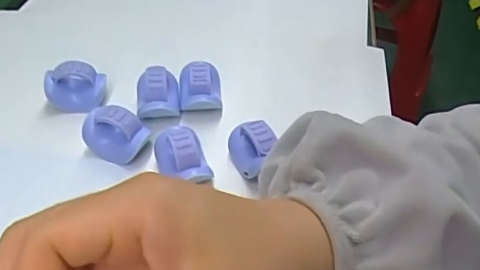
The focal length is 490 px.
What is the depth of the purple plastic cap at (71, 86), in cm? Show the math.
Edges: (43, 86), (106, 86)
Real size ≈ 4.4 cm
Size in the image = 106 - 43 = 63 px
Depth = focal length × real size / size in the image = 490 × 4.4 / 63 = 34.2 cm
